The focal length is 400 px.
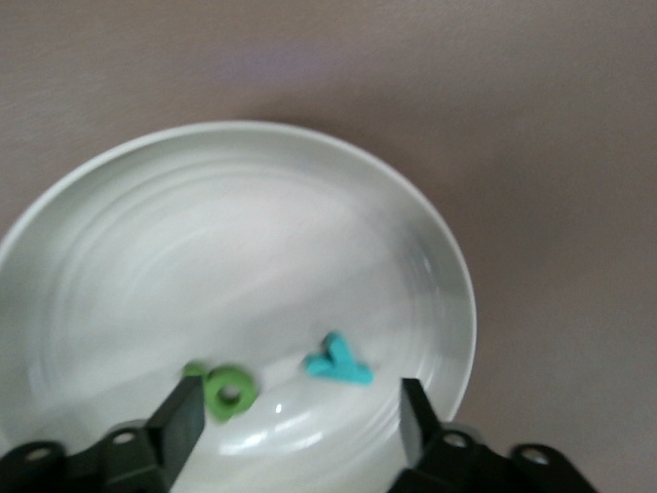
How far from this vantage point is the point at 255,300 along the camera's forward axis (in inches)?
6.94

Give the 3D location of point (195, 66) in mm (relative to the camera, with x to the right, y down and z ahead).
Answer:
(-52, -69, 150)

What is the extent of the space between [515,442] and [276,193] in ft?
0.682

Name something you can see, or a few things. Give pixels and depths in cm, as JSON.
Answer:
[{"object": "beige plate", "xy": [452, 267], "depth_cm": 16.9}]

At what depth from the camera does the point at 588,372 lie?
0.232 m

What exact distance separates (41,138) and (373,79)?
13.0 centimetres

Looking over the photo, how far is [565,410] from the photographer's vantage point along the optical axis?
9.36 inches

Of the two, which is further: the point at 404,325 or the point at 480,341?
the point at 480,341

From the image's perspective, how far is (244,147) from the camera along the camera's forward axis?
14.5 cm

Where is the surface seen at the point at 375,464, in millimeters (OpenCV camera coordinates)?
(23, 111, 203)

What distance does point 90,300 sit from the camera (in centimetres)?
16.1

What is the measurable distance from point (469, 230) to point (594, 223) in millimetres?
70

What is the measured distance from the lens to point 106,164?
0.433 ft

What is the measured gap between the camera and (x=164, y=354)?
0.574 feet

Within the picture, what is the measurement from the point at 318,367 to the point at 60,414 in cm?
11.2

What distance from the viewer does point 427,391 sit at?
19.5 centimetres

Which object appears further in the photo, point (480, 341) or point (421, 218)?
point (480, 341)

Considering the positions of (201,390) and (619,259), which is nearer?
(201,390)
